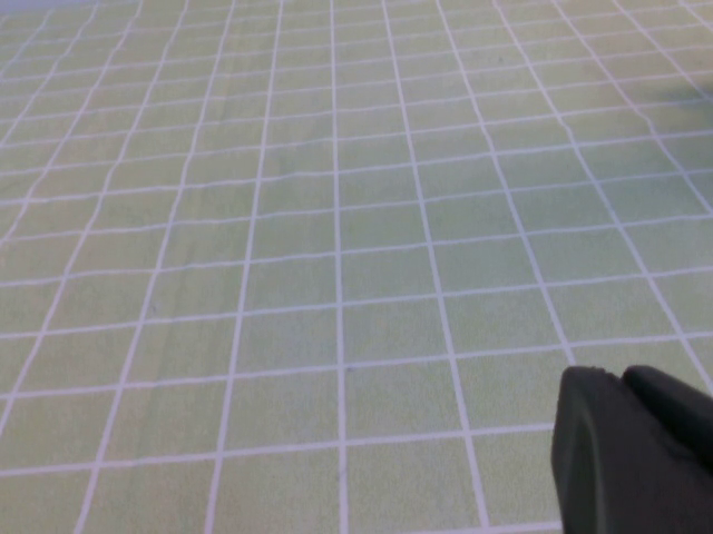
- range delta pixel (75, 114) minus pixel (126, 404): 21.9 centimetres.
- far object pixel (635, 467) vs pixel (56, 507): Pixel (56, 507).
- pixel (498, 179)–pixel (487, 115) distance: 8.3 centimetres.
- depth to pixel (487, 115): 47.9 centimetres.
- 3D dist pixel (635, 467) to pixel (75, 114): 52.8 centimetres.
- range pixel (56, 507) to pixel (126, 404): 5.2 centimetres.
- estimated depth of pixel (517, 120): 46.9 centimetres.
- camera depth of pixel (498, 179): 41.7 centimetres.
